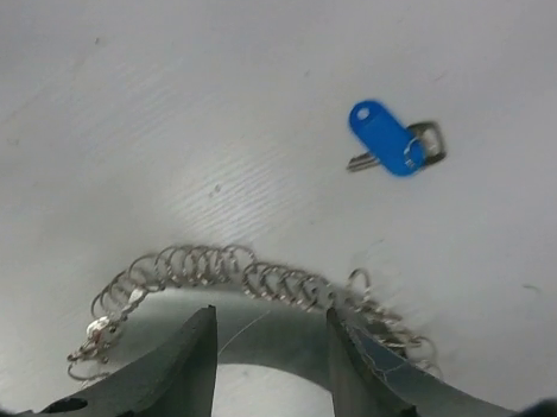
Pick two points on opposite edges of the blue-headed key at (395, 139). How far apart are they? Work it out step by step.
Actual size: about 4.7 cm
Edge pixels: (354, 135), (443, 144)
Size in pixels = sqrt((443 - 354)^2 + (144 - 135)^2) = 89 px
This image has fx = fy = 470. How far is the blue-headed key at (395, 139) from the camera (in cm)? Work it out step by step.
Distance = focal length * actual size / size in pixels = 470 * 4.7 / 89 = 24.8 cm
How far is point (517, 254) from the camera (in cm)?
24.2
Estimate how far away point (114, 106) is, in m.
0.272
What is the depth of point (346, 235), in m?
0.253
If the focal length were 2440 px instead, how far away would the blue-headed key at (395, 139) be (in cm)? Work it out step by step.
Distance = focal length * actual size / size in pixels = 2440 * 4.7 / 89 = 128.9 cm
